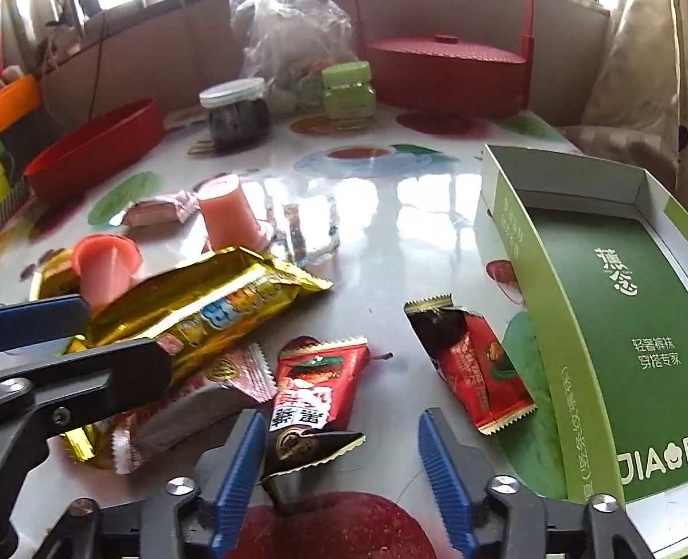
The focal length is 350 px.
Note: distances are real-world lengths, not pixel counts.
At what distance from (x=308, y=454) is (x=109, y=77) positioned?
0.71 metres

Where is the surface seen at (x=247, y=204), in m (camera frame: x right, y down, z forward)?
(-0.054, -0.043, 0.191)

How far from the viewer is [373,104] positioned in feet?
1.10

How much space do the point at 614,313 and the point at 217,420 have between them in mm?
196

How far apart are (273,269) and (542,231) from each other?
16.2 cm

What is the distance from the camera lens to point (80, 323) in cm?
12.6

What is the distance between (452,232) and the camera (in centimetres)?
20.0

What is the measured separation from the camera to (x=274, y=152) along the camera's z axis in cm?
30.7

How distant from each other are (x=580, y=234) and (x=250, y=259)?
0.20m

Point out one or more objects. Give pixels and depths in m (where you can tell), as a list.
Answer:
- open green box [645,331]
- red sachet [312,394]: 0.116 m

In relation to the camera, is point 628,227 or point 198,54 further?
point 198,54

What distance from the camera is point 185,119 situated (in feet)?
1.52

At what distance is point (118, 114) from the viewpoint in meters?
0.44

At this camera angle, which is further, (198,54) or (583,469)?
(198,54)

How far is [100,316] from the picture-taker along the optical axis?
0.14m

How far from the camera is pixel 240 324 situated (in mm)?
136

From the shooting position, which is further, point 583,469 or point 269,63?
point 269,63

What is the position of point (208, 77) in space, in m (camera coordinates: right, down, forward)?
(-0.228, -0.357, 0.507)
